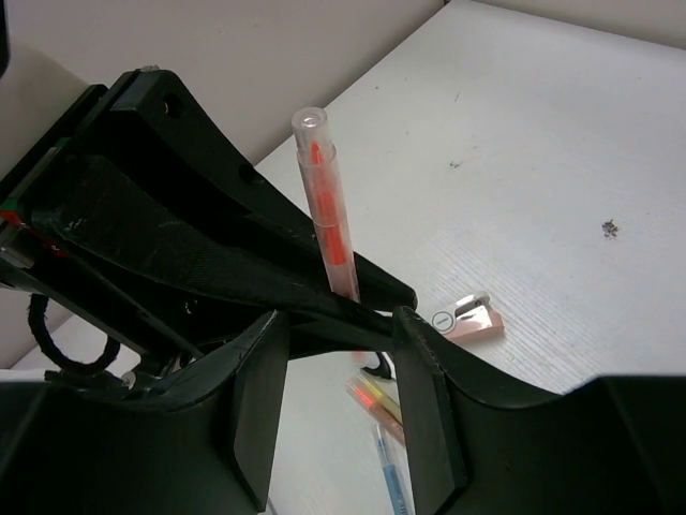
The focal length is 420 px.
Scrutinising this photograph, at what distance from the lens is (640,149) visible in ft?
1.507

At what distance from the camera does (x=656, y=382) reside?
0.034 metres

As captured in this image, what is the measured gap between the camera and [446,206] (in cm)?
52.1

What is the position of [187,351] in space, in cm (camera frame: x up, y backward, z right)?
(-3.8, -16.5, -6.0)

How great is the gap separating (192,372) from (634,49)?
0.670 meters

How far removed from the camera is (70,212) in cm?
10.2

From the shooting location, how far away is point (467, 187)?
20.60 inches

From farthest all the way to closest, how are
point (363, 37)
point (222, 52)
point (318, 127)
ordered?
1. point (363, 37)
2. point (222, 52)
3. point (318, 127)

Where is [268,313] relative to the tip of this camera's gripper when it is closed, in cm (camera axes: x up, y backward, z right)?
(0.3, 1.7, -2.2)

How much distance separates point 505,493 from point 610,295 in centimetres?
41.0

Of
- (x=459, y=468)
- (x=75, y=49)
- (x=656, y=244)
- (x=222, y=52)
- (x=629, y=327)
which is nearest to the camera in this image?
(x=459, y=468)

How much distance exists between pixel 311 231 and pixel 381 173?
0.458 metres

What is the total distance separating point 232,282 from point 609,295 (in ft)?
1.282

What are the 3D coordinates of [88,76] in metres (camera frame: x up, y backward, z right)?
(0.224, -0.522, -0.313)

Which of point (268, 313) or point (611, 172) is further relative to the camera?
point (611, 172)

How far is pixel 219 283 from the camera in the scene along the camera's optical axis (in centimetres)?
12.9

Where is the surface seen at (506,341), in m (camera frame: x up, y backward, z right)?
(-0.083, -0.408, 0.162)

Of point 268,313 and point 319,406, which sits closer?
point 268,313

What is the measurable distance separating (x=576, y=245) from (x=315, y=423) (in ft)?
1.070

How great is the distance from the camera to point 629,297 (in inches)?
15.22

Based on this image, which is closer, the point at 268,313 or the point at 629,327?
the point at 268,313

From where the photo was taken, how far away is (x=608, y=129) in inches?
19.26

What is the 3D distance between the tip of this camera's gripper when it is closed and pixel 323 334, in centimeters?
1.3

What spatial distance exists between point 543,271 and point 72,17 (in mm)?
595

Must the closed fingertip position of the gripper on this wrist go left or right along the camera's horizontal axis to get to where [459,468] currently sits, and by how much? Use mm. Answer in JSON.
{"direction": "right", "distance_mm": 19}

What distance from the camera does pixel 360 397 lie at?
42.9cm

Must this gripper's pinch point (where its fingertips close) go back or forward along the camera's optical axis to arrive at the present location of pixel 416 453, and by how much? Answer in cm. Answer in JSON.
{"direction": "back", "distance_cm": 4.2}
